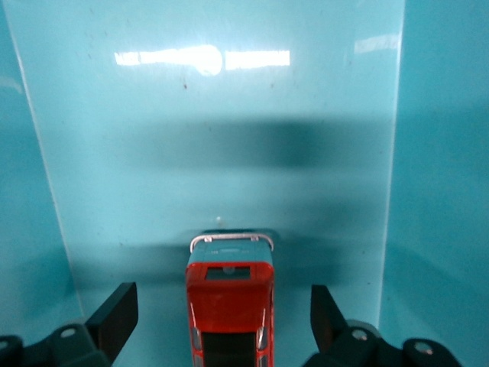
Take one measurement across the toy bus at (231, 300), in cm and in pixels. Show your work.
Real span: about 4.4 cm
Endpoints: (187, 300), (273, 300)
Span in the image = 273 - 187 = 86 px
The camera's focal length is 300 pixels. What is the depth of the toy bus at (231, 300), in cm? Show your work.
Depth = focal length * real span / span in the image = 300 * 4.4 / 86 = 15.3 cm
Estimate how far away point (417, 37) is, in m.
0.153
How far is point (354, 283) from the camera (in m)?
0.204
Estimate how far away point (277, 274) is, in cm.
20.4
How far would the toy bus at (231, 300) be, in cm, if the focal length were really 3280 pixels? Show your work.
Depth = focal length * real span / span in the image = 3280 * 4.4 / 86 = 167.8 cm
